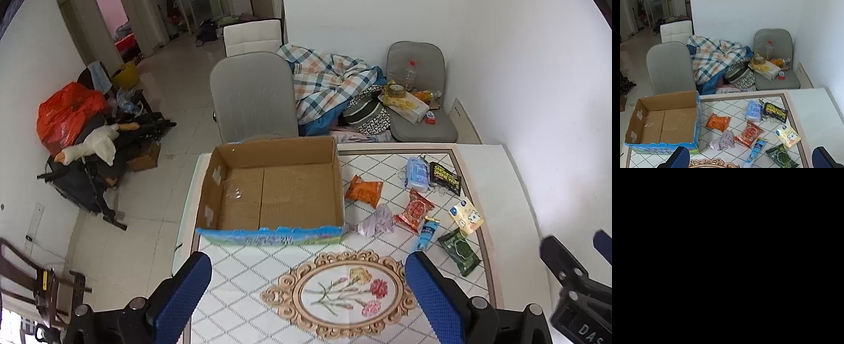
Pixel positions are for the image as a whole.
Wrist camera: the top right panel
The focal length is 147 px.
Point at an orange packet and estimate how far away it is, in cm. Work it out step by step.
Location: (718, 121)
Edge pixels: (708, 119), (729, 125)
Size in the image = √((729 - 708)² + (125 - 119)²) = 22 px
True size ≈ 9.1 cm
Depth = focal length · true size / size in the image = 147 · 9.1 / 22 = 60.8 cm
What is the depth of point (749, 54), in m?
1.254
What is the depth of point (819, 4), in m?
0.775
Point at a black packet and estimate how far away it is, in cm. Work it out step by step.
Location: (775, 113)
Edge pixels: (763, 107), (787, 116)
Size in the image = √((787 - 763)² + (116 - 107)²) = 26 px
True size ≈ 12.2 cm
Depth = focal length · true size / size in the image = 147 · 12.2 / 26 = 69.0 cm
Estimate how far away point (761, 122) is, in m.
0.656
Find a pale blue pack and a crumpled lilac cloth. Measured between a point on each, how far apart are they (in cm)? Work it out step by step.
Pale blue pack: at (754, 110), depth ≈ 65.2 cm
Crumpled lilac cloth: at (723, 140), depth ≈ 54.8 cm
Difference across the image ≈ 16.4 cm
Depth difference = 65.2 - 54.8 = 10.4 cm
Straight-line distance = √(difference across the image² + depth difference²) = √(16.4² + 10.4²) = 19.4 cm
